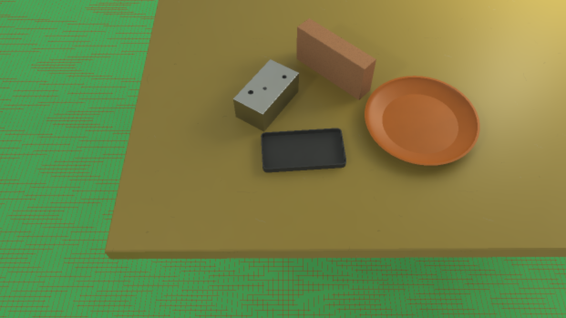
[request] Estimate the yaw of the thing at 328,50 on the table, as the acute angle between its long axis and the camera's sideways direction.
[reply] 43°.
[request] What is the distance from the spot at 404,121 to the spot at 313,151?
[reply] 16.0 cm.
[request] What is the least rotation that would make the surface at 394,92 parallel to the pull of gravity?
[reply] 69°.
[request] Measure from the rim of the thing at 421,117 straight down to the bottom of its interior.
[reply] 1.3 cm.
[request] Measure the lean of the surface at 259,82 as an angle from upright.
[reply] 90°.
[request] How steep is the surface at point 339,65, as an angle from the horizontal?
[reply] 90°.
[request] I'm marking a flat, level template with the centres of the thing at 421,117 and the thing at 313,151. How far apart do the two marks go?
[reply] 20.0 cm.
